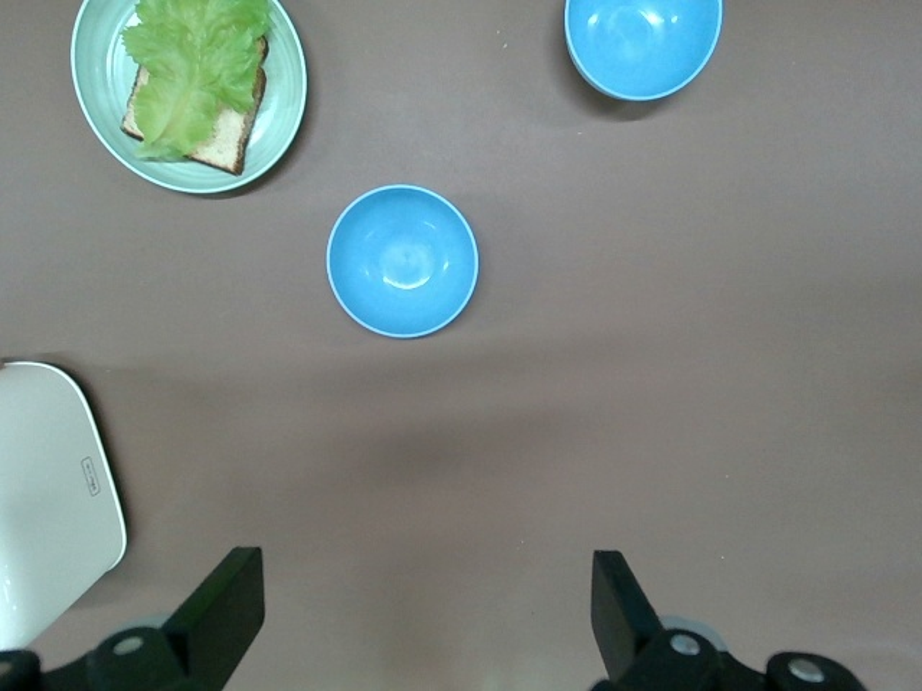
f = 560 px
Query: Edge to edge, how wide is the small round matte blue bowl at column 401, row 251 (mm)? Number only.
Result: 135
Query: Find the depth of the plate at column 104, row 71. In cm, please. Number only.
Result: 49.3
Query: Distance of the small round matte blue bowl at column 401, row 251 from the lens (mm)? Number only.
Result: 534
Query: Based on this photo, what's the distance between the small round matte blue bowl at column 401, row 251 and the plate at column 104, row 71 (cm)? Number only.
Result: 30.5
